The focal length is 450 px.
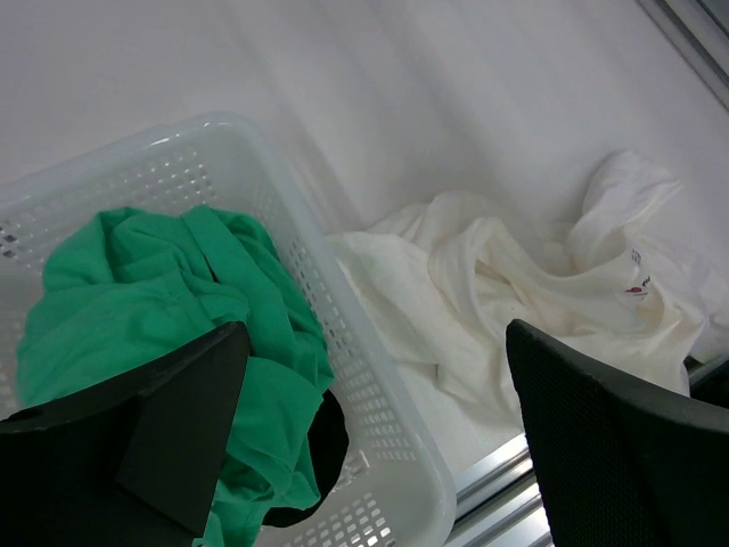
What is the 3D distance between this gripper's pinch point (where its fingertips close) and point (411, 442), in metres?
0.177

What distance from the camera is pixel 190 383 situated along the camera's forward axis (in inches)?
4.15

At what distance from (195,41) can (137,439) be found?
1.620 ft

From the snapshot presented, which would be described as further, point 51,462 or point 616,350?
point 616,350

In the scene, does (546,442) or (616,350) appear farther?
(616,350)

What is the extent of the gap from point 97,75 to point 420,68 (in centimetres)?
33.6

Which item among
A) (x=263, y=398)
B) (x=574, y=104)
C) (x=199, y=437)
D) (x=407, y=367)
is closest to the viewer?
(x=199, y=437)

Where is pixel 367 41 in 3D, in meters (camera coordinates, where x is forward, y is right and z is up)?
(0.490, -0.003, 0.258)

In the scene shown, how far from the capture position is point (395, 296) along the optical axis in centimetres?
34.8

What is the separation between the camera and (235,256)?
1.025 ft

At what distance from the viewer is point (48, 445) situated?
0.061m

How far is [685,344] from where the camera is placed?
1.246ft

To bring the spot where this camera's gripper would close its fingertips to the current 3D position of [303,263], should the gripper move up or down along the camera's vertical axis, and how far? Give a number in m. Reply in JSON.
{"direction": "up", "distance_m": 0.027}

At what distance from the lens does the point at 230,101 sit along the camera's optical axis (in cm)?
45.3

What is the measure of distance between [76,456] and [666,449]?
0.089 meters

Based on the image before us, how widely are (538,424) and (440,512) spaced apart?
0.196 meters

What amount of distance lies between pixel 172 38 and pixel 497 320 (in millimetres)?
436

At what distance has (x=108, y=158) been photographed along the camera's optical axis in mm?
313

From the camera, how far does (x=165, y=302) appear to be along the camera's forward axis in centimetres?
26.8

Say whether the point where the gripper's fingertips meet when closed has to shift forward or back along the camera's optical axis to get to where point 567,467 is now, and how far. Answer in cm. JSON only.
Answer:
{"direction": "back", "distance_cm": 4.8}

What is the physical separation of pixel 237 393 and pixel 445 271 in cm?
24.0

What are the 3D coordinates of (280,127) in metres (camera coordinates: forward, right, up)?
(0.452, -0.091, 0.150)

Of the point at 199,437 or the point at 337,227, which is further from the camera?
the point at 337,227

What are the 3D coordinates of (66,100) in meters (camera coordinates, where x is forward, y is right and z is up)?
(0.435, -0.300, 0.171)

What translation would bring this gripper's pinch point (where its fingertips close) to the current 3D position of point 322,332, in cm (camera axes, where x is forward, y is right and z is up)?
(19.9, -3.8, -2.6)

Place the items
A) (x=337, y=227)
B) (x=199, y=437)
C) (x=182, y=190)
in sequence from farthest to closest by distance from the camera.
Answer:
(x=337, y=227), (x=182, y=190), (x=199, y=437)

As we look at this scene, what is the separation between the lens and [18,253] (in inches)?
13.06
